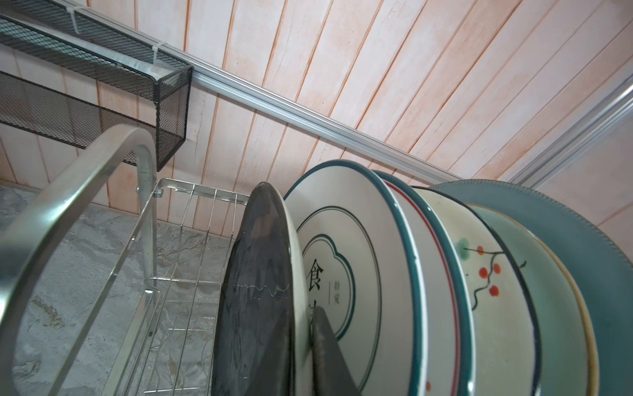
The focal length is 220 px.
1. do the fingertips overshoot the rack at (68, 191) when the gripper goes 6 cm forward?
yes
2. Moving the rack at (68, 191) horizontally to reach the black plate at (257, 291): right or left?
right
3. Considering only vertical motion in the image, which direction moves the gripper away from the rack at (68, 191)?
down
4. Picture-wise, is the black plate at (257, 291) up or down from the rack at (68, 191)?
down
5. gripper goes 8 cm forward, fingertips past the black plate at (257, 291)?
yes
